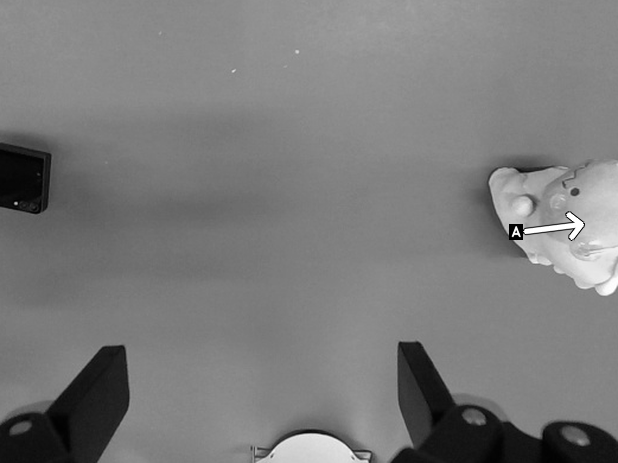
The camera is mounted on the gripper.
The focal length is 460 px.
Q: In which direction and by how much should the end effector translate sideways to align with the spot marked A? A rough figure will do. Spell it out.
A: Right: twenty-nine centimetres
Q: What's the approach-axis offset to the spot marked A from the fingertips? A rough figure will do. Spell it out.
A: Twenty-seven centimetres
